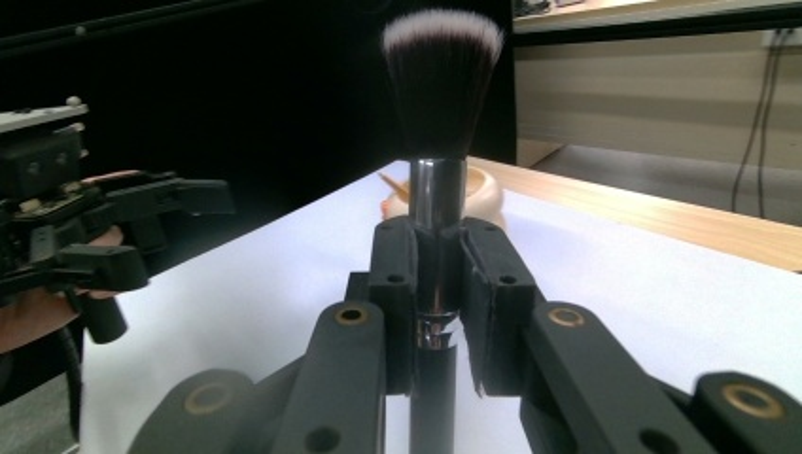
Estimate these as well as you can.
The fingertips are 186 millimetres off the table.
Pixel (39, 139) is 220 millimetres above the table.
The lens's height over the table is 247 millimetres.
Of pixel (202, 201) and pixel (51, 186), pixel (51, 186) is higher.
